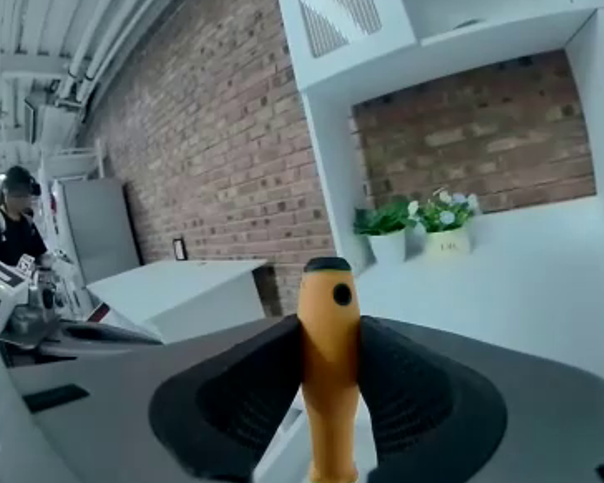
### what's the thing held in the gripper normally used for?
turning screws

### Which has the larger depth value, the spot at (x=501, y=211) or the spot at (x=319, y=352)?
the spot at (x=501, y=211)

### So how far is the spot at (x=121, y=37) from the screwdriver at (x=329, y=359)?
Approximately 2.400 meters.

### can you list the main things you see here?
there's an orange and black handled tool in a black gripper, two potted plants, white shelving and counters, a brick wall, and a person in dark clothes off to the left.

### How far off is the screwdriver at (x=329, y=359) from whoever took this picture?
It's roughly 0.102 meters from the lens.

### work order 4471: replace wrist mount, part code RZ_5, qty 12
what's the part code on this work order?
RZ_5

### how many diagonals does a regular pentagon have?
a regular pentagon has five diagonals.

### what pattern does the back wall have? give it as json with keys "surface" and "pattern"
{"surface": "wall", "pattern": "brick"}

